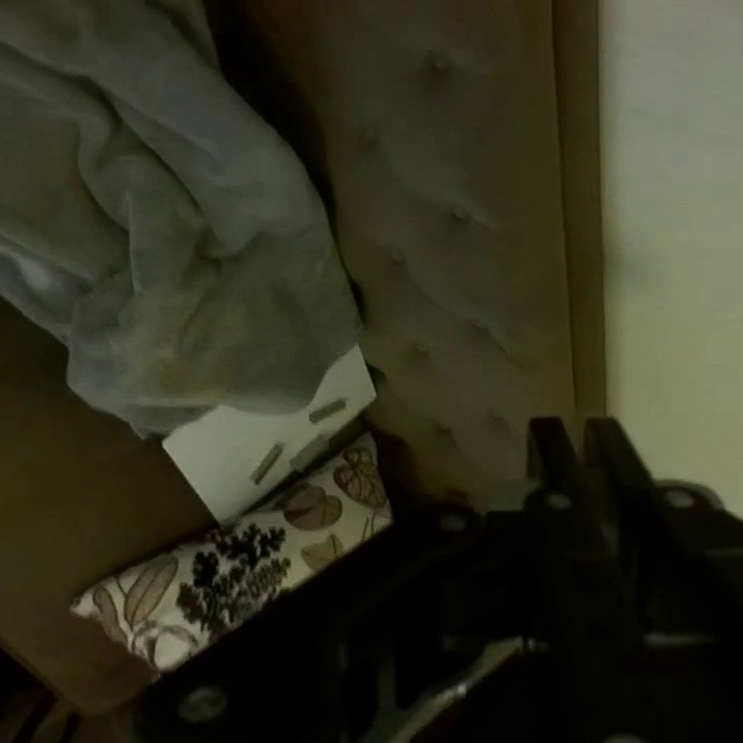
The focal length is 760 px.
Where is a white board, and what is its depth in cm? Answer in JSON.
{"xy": [266, 445], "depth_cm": 108.3}
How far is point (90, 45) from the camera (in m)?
0.661
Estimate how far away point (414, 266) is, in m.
0.961
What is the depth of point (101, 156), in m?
0.735
